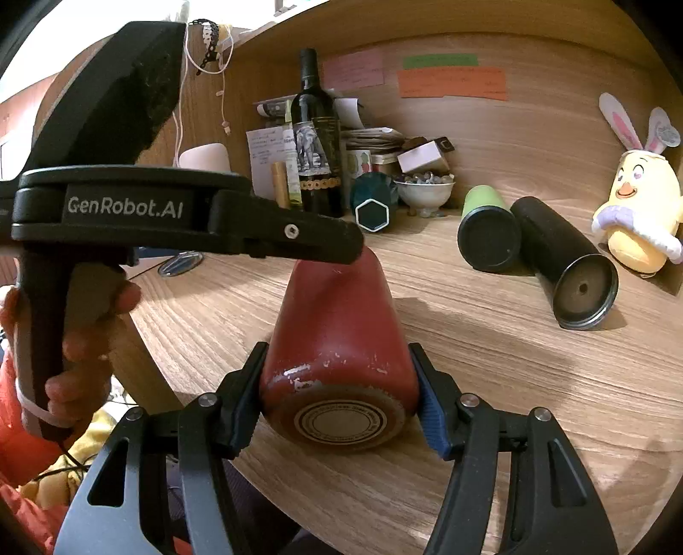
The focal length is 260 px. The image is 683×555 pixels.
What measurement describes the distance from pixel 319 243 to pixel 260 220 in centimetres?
2.7

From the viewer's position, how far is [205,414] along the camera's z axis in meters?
0.066

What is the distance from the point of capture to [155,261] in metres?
0.331

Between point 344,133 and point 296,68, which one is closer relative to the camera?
point 344,133

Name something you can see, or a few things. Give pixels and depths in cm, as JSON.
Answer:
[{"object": "red cup", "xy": [337, 342], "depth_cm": 8.4}]

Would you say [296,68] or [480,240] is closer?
[480,240]

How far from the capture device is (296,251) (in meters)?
0.097

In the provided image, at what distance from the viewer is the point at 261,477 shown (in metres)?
0.092

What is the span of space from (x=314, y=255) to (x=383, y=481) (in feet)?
0.329

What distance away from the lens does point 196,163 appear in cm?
32.8

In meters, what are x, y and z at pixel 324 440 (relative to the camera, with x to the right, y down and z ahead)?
(-0.005, 0.062, 0.092)

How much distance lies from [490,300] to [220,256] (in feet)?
1.055

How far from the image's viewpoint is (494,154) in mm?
366

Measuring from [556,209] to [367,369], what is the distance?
0.483 metres

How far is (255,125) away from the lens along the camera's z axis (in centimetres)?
46.7

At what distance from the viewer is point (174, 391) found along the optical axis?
0.136m

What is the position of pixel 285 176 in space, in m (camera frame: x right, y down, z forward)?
(-0.095, -0.202, 0.458)
